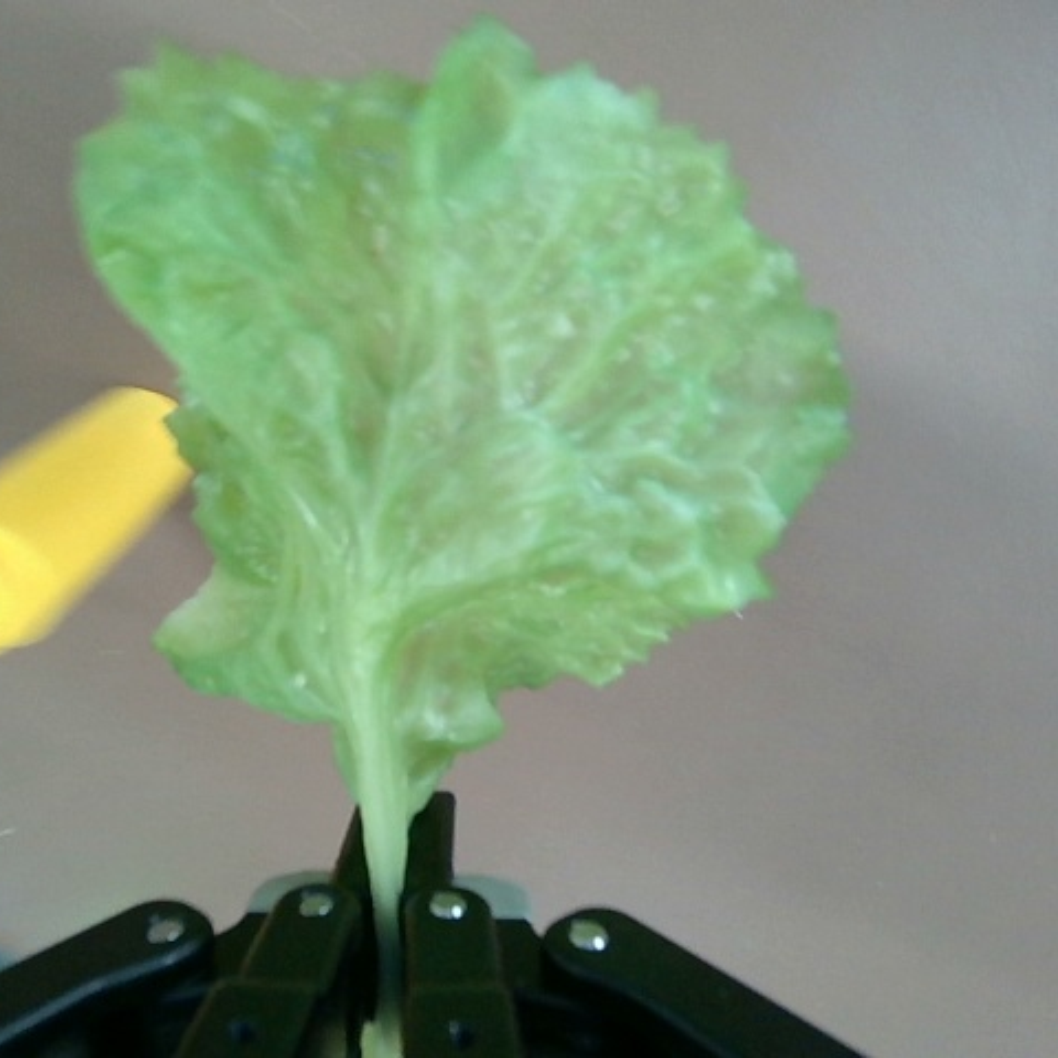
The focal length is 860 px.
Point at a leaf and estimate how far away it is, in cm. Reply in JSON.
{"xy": [463, 417], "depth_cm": 13.9}
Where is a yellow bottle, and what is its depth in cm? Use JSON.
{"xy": [9, 554], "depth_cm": 26.0}
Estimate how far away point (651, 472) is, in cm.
14.6
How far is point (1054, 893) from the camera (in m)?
0.448
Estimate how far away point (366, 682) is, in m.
0.141
